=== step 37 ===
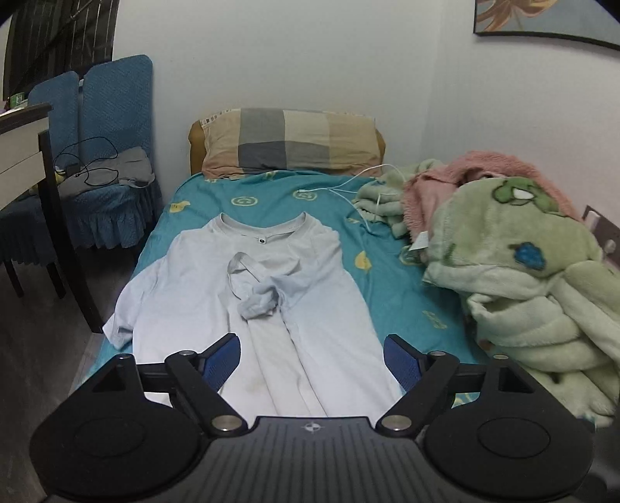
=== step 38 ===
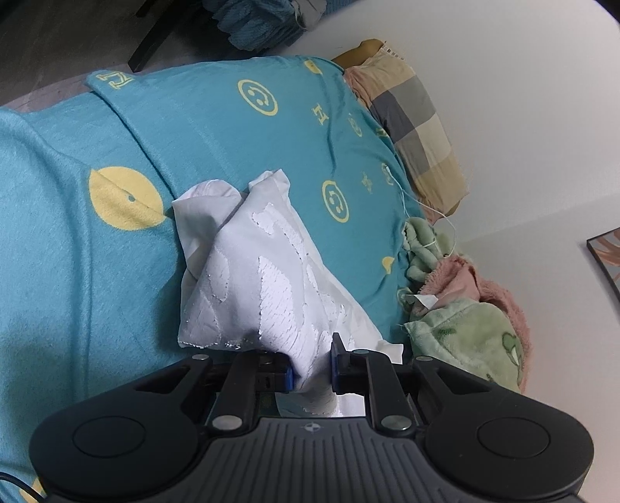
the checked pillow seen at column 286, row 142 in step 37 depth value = 38.6in.
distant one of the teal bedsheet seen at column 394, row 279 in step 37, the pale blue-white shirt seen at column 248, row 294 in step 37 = The teal bedsheet.
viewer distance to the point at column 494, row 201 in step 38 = 47.8in.
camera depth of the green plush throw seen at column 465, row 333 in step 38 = 19.4in.
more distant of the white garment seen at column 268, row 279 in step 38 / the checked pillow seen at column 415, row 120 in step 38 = The checked pillow.
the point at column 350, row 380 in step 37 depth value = 12.9in.
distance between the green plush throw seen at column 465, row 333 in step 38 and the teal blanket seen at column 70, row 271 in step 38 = 23.0in.
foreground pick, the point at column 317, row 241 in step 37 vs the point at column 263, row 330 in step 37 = The point at column 263, row 330 in step 37.
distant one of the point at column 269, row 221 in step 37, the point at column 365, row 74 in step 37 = The point at column 365, row 74 in step 37.
